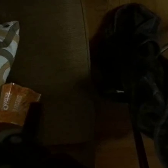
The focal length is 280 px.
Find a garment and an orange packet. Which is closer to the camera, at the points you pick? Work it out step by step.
Garment: at (159, 97), depth ≈ 61.3 cm
Orange packet: at (15, 103), depth ≈ 86.3 cm
Depths: 61.3 < 86.3
Closer to the camera: garment
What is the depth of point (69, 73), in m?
0.85
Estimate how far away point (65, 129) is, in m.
0.92
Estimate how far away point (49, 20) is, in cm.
81.7
